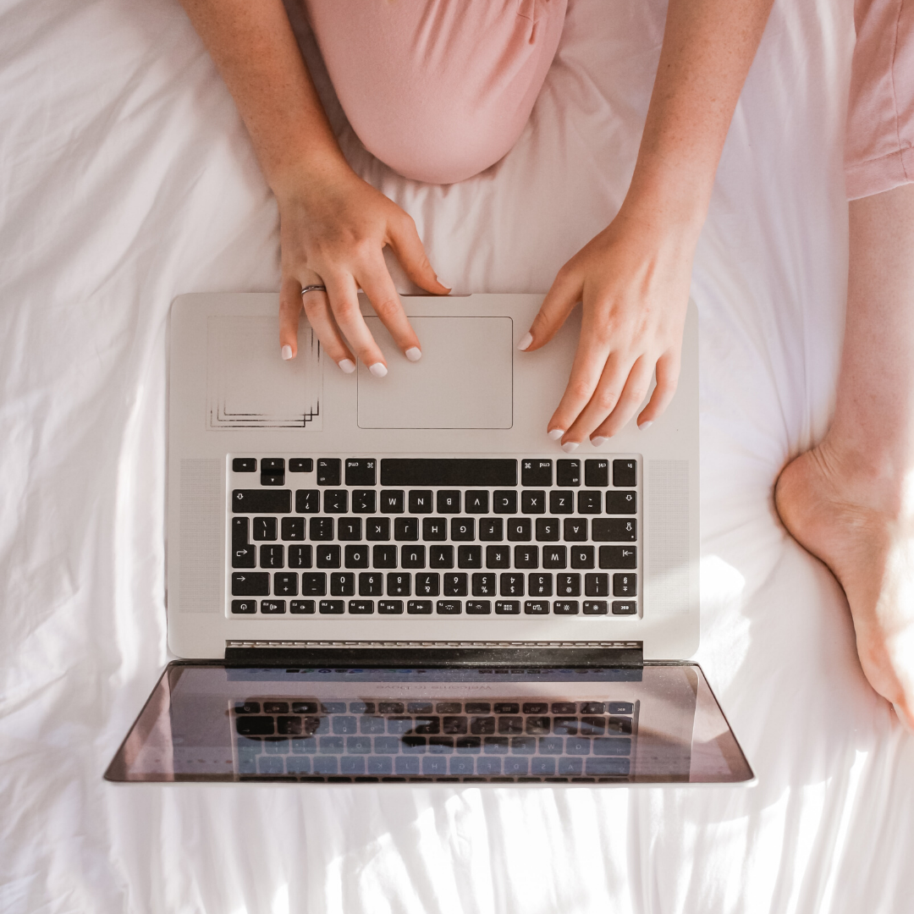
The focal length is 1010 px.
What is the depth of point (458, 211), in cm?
71.6
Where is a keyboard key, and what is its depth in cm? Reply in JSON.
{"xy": [261, 501], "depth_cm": 67.5}
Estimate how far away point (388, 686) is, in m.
0.66
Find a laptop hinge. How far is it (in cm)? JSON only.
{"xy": [437, 652], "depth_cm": 67.5}
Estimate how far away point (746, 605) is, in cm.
70.9
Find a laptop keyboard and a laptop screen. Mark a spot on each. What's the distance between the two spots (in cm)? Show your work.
Laptop keyboard: at (432, 536), depth ≈ 67.3 cm
Laptop screen: at (430, 724), depth ≈ 64.2 cm
Offset in the image plane ≈ 11.8 cm
Depth offset = 67.3 − 64.2 = 3.1 cm
Straight-line distance = √(offset in the image plane² + depth offset²) = √(11.8² + 3.1²) = 12.2 cm
